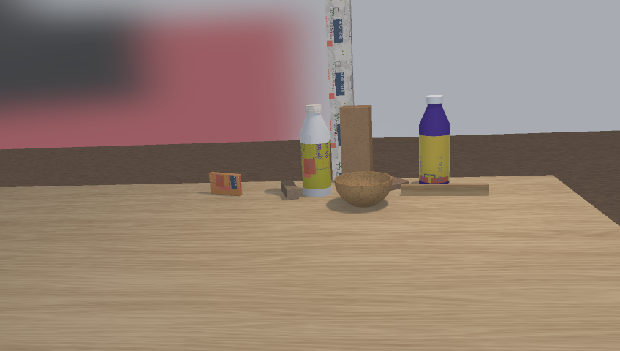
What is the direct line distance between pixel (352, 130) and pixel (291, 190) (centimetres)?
17.4
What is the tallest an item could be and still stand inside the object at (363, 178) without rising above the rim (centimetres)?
4.2
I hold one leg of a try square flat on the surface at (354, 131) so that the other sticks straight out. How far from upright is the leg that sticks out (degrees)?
90
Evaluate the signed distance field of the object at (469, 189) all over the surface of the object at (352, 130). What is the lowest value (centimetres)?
9.0
